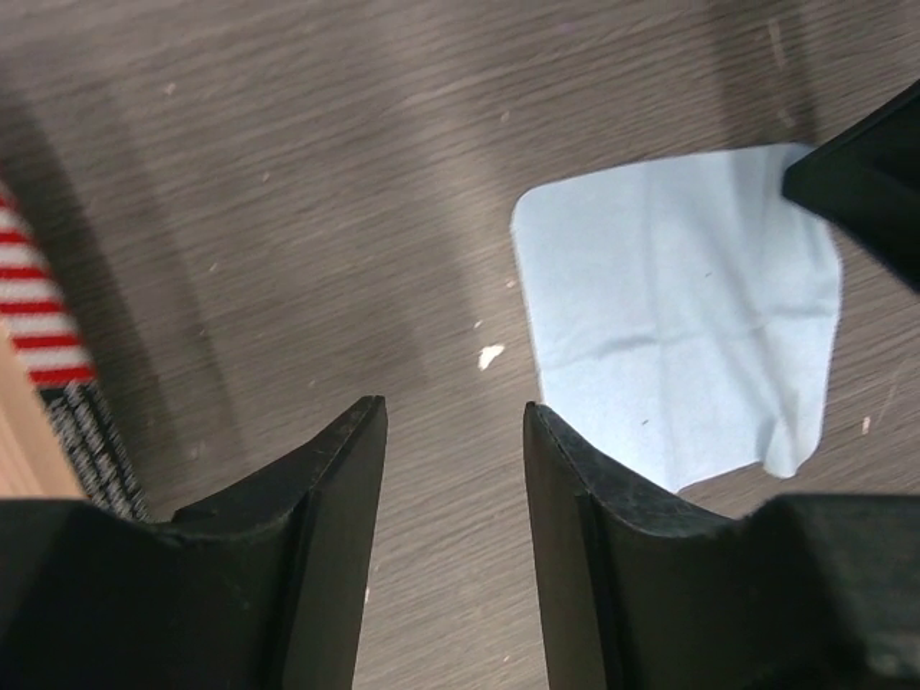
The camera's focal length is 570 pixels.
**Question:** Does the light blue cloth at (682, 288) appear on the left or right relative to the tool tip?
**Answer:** Right

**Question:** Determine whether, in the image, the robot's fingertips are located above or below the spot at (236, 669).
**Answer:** Above

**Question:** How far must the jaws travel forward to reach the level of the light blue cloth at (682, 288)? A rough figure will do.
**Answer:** 3 in

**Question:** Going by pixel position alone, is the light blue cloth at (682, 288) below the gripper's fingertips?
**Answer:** No

